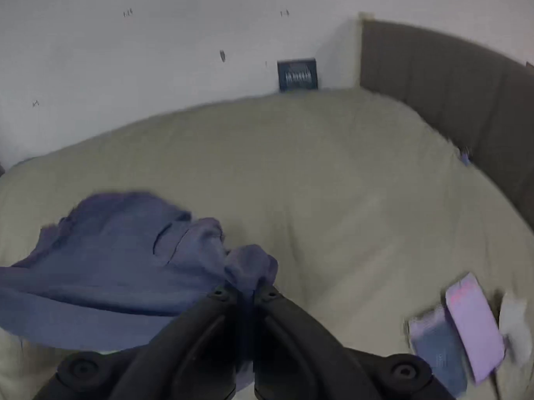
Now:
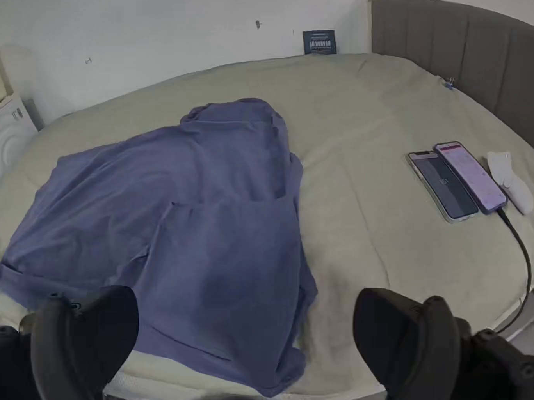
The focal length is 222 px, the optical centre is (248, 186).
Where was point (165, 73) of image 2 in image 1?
[117, 119]
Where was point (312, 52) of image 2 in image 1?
[288, 88]
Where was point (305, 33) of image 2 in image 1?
[280, 64]
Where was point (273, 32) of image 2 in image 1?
[241, 64]
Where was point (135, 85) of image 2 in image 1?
[86, 132]
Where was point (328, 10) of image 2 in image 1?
[308, 34]
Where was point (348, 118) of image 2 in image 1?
[337, 264]
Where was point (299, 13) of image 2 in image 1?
[273, 40]
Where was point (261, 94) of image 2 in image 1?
[219, 193]
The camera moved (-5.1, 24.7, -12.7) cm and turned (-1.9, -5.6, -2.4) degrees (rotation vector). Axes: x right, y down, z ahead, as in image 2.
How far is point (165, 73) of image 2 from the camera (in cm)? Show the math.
Match in image 1: (117, 119)
Lens distortion: too large to triangulate
Estimated depth ≈ 105.0 cm
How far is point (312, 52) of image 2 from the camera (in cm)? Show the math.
Match in image 1: (288, 88)
Lens distortion: too large to triangulate
Estimated depth ≈ 100.1 cm
